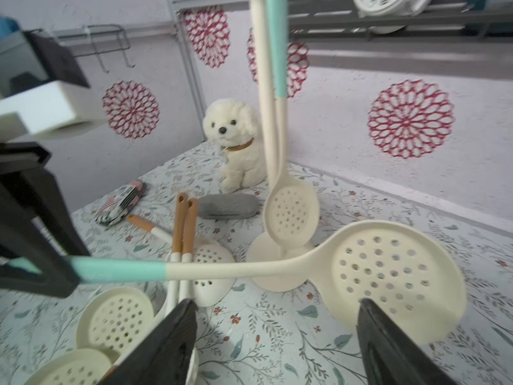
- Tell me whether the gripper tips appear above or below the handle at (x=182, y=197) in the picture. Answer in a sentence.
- The gripper tips appear below the handle at (x=182, y=197) in the picture.
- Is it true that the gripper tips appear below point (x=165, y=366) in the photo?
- No.
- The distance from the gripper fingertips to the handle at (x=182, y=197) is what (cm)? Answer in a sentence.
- The handle at (x=182, y=197) is located 42.2 cm from the end effector's fingertips.
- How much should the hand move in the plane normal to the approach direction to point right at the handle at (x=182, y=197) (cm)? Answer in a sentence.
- To center the handle at (x=182, y=197) on the tool axis, the gripper moves 20.3 cm left and 13.5 cm down.
